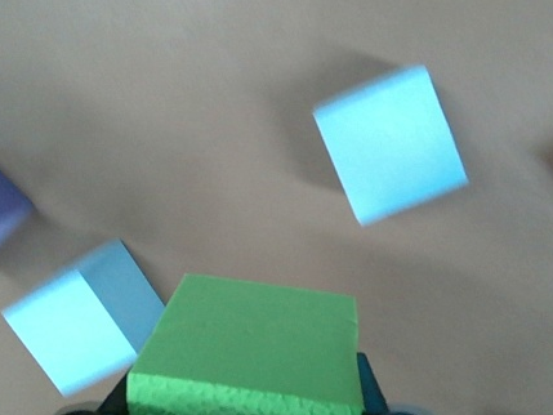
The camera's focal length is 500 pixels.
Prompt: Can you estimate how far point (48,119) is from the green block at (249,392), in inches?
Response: approximately 10.5 in

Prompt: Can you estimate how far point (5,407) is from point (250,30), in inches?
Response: approximately 13.3 in

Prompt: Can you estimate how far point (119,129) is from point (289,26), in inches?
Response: approximately 4.9 in

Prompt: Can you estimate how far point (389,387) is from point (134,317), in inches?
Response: approximately 7.3 in

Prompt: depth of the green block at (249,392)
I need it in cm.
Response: approximately 11.9 cm

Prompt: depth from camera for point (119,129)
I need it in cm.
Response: approximately 32.1 cm

